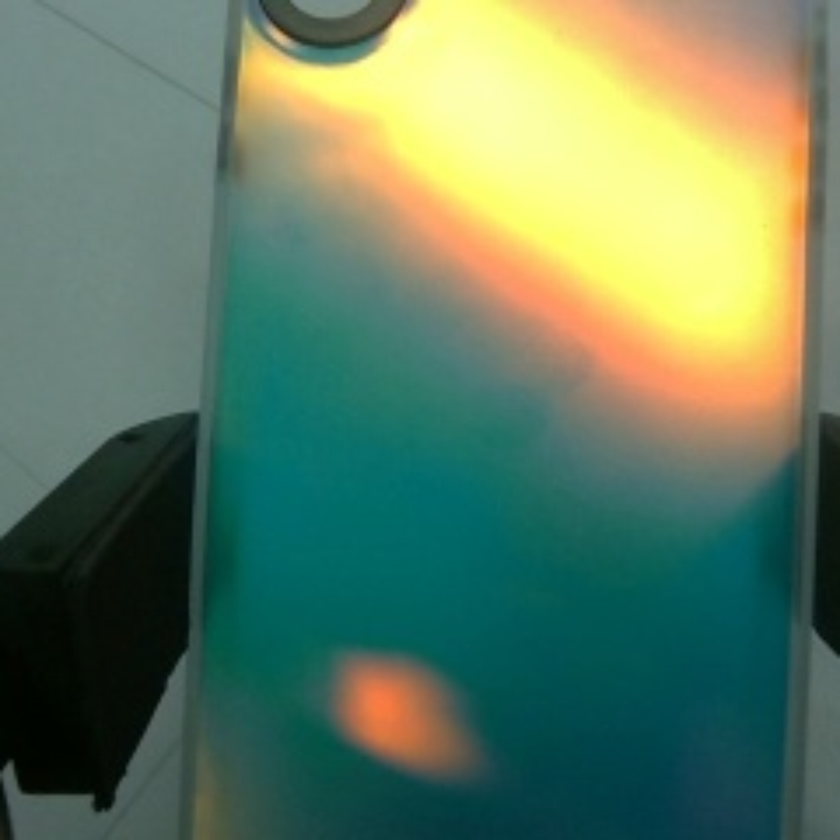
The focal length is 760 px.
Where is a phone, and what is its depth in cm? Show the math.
Location: (502, 614)
Opposite edges: (203, 417), (805, 422)
Apparent span = sqrt((805 - 203)^2 + (422 - 417)^2) = 602 px
Physical span ≈ 6.6 cm
Distance from the camera = focal length * physical span / apparent span = 760 * 6.6 / 602 = 8.3 cm
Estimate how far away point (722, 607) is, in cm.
8.2
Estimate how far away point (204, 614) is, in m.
0.083
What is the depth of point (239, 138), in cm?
8.8
